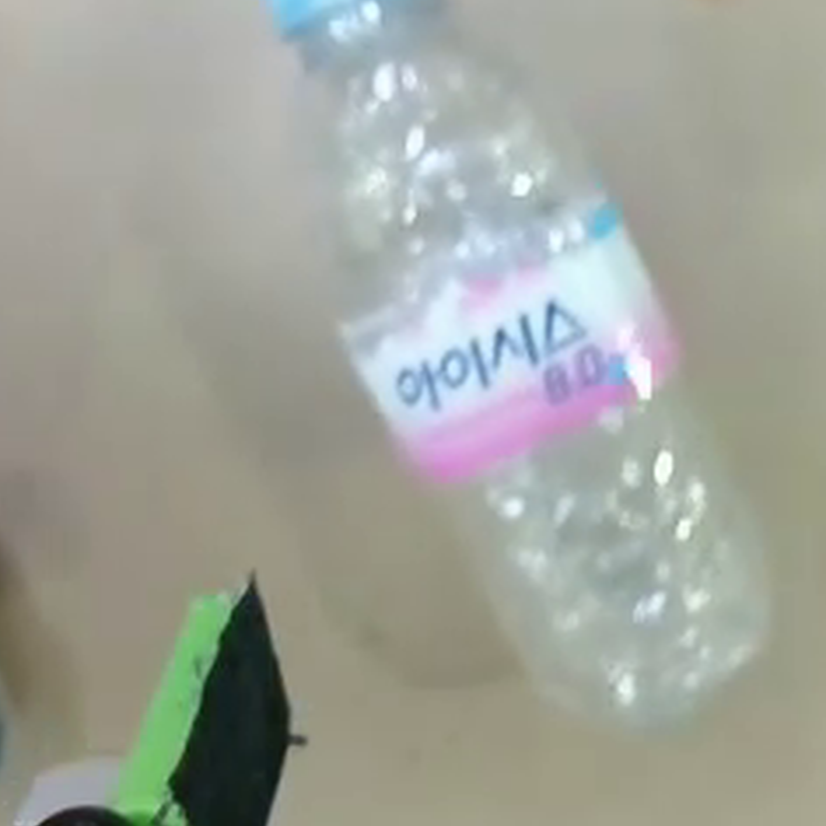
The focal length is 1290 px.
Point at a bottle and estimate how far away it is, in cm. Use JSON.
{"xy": [512, 351], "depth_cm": 22.8}
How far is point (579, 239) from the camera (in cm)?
22.9
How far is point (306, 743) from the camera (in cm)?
28.4
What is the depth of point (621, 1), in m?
0.268
